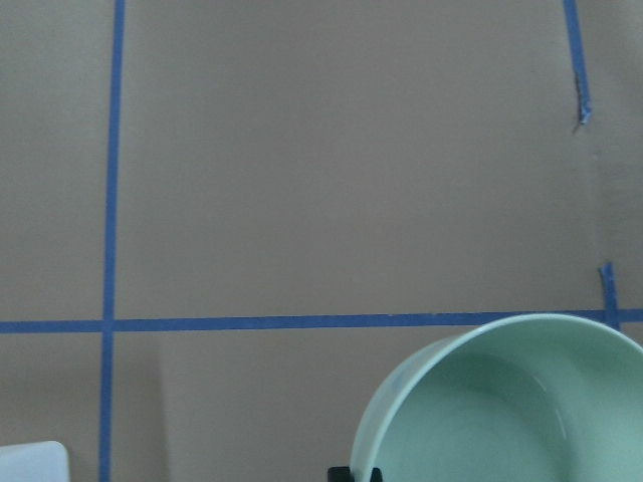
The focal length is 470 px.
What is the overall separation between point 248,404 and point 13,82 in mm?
366

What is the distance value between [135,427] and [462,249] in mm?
300

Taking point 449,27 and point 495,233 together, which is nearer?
point 495,233

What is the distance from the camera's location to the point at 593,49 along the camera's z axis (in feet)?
1.276

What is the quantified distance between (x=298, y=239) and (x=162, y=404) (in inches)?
6.82

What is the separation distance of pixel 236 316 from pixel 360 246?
11.6cm

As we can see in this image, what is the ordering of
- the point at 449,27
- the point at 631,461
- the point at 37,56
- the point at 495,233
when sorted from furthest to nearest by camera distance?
the point at 37,56 > the point at 449,27 > the point at 495,233 > the point at 631,461

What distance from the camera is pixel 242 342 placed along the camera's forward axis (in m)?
0.379

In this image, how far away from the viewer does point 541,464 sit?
0.217 m

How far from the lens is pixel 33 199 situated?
0.414 meters

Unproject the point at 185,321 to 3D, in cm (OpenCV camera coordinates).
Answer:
(-11.3, 6.5, 38.6)

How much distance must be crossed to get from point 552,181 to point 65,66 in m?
0.441

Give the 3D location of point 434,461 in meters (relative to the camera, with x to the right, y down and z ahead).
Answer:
(0.052, 0.100, 0.214)

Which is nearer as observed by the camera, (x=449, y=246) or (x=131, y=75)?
(x=449, y=246)

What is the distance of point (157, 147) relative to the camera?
411mm

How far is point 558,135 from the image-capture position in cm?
38.1

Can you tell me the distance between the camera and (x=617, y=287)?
1.179ft

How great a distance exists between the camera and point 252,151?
0.403 metres

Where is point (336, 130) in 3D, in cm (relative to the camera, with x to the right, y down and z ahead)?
(1.2, -9.7, 39.9)

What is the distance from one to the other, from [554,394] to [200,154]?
321mm

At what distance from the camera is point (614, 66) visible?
38.5cm

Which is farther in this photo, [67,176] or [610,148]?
[67,176]

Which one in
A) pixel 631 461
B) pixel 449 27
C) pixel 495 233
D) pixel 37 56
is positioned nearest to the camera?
pixel 631 461
